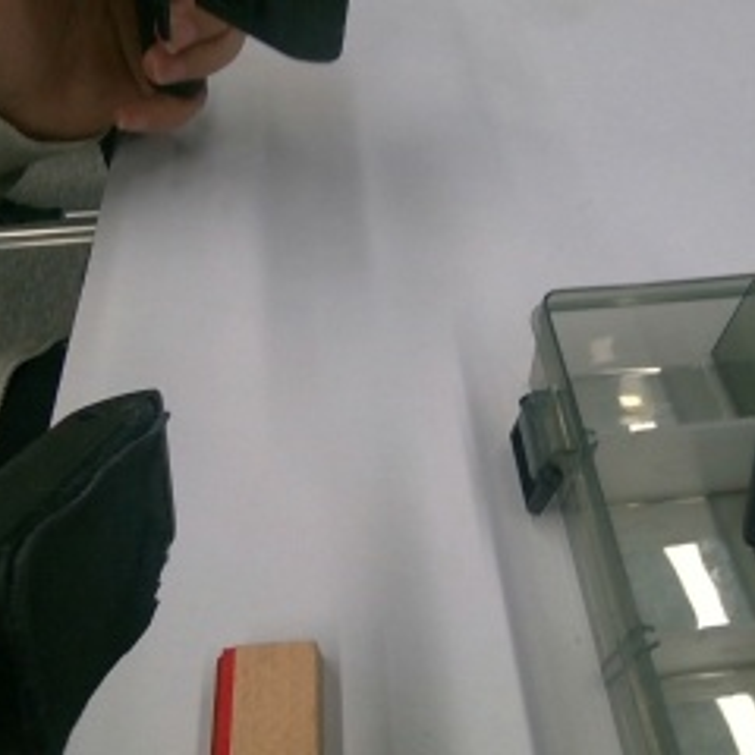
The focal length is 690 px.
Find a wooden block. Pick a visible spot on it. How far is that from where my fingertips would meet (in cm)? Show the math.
Where the fingertips would meet: at (452, 417), depth ≈ 11.2 cm
Wooden block: at (268, 687), depth ≈ 16.3 cm
Ahead = object depth - fingertip depth = 16.3 - 11.2 = 5.1 cm
Right of the fingertips ≈ -4.0 cm
Down from the fingertips ≈ 6.8 cm
Distance = √(ahead² + right² + down²) = √(5.1² + (-4.0)² + 6.8²) = 9.4 cm
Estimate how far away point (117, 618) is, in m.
0.079
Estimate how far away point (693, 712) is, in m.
0.170
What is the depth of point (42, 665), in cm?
6.4
